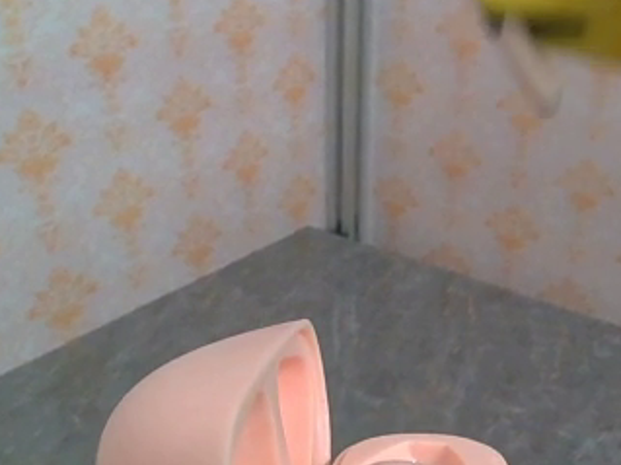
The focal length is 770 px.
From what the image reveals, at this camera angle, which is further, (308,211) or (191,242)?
(308,211)

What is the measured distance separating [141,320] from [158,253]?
62 mm

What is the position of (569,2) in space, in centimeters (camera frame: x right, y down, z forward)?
(4.3, -3.8, 12.5)

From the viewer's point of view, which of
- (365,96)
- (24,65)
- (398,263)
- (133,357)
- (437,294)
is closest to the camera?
(24,65)

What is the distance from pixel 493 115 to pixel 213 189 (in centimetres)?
27.6

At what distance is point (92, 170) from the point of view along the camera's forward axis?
62.3cm

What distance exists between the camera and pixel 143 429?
2.40 inches

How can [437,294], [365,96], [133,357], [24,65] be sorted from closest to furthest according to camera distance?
[24,65]
[133,357]
[437,294]
[365,96]

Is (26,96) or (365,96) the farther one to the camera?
(365,96)

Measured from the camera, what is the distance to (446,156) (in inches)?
30.86

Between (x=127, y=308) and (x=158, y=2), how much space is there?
0.254 meters

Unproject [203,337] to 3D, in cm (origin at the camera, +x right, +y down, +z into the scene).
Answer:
(-8.6, 8.7, 64.1)

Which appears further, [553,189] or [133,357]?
[553,189]

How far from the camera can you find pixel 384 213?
33.77 inches

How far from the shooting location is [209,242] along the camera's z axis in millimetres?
743

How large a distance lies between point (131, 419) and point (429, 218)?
2.539 feet

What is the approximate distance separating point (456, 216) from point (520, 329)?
188mm

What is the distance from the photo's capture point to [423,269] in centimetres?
75.2

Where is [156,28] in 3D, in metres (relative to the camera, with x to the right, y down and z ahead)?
(-0.119, -0.161, 0.637)

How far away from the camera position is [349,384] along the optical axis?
1.895 ft

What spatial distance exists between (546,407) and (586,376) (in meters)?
0.059

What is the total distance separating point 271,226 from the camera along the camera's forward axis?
808 mm

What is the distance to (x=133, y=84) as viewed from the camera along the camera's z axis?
634 mm
